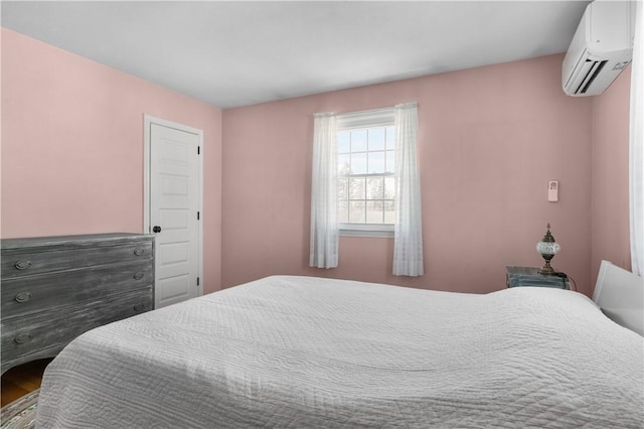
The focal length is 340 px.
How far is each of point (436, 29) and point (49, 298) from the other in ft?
11.7

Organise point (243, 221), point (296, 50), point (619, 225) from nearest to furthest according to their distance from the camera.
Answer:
point (619, 225)
point (296, 50)
point (243, 221)

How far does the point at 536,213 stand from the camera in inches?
125

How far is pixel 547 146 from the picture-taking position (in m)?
3.14

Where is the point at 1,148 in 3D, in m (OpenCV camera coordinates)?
(-2.57, -0.53, 2.74)

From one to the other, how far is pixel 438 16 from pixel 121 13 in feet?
7.76

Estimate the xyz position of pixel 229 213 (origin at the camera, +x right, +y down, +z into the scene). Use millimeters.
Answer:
(-1311, -7, 4852)

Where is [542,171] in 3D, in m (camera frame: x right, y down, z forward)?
(2.05, -0.40, 3.16)

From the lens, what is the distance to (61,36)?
2.89 m

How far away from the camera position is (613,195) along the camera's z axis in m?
2.53

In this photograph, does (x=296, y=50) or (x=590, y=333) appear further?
(x=296, y=50)

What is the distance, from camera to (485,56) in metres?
3.21

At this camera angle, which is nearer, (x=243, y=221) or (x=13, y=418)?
(x=13, y=418)

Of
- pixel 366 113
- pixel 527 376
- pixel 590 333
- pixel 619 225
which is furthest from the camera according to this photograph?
pixel 366 113

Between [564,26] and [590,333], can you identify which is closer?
[590,333]

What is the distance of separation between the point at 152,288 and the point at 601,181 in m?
4.03

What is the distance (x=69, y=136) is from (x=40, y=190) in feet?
1.89

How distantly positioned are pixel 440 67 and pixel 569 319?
9.70 ft

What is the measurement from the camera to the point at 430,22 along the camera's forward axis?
8.63 ft

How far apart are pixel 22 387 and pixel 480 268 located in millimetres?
3879

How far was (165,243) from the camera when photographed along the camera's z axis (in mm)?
4090

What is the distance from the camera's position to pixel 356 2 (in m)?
2.39

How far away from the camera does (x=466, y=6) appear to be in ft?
7.99
